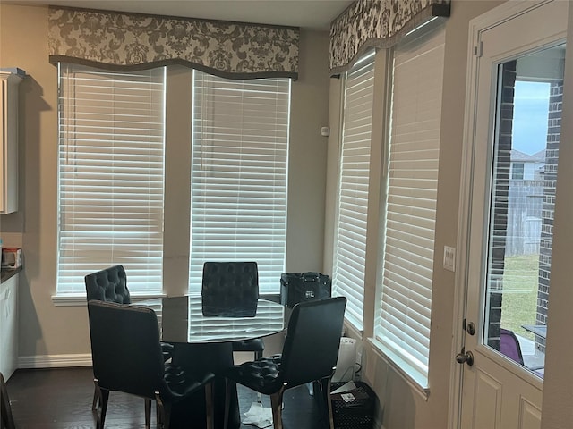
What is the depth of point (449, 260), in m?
2.43
